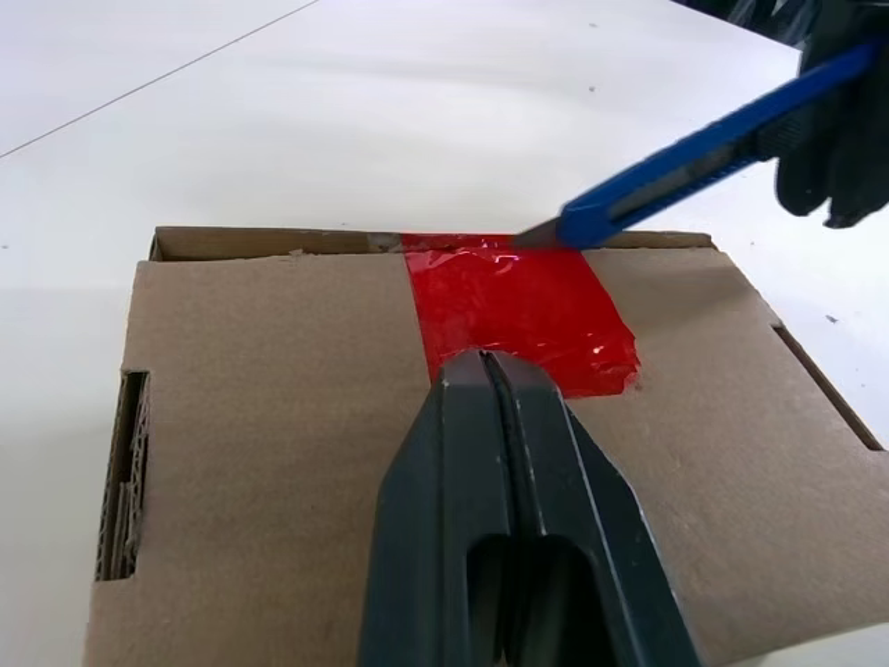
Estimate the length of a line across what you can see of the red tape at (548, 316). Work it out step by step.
True size ~ 5.1 cm
Edge pixels: (413, 300), (627, 326)
Size in pixels = sqrt((627 - 413)**2 + (326 - 300)**2) = 216 px
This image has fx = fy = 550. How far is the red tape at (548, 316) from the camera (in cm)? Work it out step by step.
Depth = focal length * true size / size in pixels = 550 * 5.1 / 216 = 13.0 cm
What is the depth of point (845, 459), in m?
0.114
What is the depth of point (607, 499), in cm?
6.1
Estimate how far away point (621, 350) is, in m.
0.124
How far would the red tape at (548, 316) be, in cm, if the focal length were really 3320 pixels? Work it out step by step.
Depth = focal length * true size / size in pixels = 3320 * 5.1 / 216 = 78.4 cm
